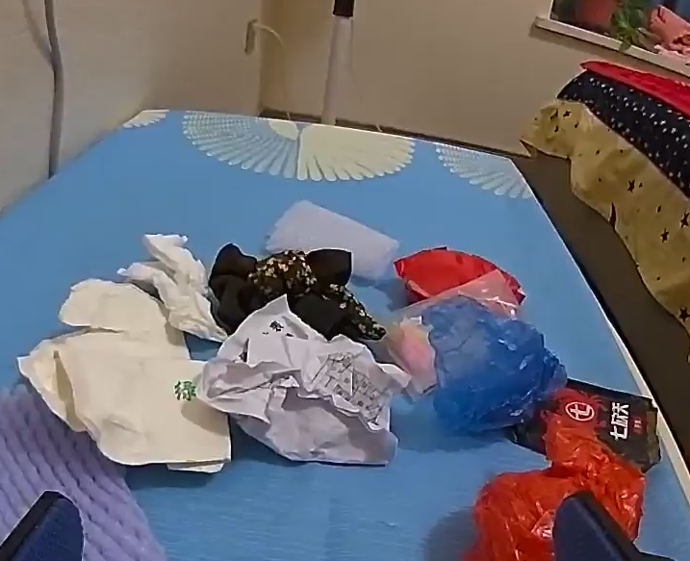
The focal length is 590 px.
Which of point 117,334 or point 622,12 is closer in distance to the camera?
point 117,334

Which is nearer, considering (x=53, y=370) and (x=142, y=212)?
(x=53, y=370)

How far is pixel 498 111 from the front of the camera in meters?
1.679

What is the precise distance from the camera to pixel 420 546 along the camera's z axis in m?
0.228

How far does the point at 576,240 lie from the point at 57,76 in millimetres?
924

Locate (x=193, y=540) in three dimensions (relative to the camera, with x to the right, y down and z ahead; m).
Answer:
(-0.060, 0.103, 0.214)

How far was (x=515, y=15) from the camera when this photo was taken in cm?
153.1

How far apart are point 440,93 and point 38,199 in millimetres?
1416

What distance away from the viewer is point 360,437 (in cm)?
26.4

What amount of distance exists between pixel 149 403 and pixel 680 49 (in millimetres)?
1988

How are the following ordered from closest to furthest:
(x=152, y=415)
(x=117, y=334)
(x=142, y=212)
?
(x=152, y=415)
(x=117, y=334)
(x=142, y=212)

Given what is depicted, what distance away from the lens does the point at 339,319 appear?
329mm

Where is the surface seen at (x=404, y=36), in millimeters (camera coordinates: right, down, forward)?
(170, -688, 1565)

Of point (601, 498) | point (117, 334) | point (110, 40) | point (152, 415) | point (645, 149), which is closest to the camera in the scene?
point (601, 498)

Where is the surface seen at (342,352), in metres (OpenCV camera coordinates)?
(-0.001, 0.035, 0.288)

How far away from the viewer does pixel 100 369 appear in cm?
24.0

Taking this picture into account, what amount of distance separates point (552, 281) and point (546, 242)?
0.067 metres

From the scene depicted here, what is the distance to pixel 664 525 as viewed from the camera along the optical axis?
0.800ft

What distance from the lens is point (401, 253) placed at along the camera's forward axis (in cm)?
46.2

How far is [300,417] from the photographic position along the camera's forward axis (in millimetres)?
259

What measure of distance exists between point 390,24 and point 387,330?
1.421m

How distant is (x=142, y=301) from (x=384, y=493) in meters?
0.169
